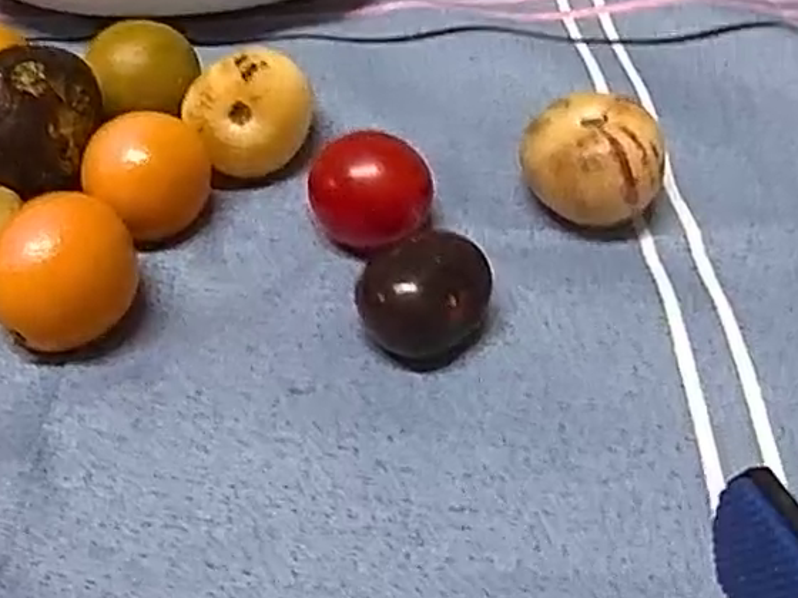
Input: What width must the gripper clear to close on the tan mottled round fruit at (590, 153)? I need it in centimetres. Number only.
Output: 4
Input: What is the distance between the camera and the tan mottled round fruit at (590, 153)? I need it in centimetres. Number only.
Output: 22
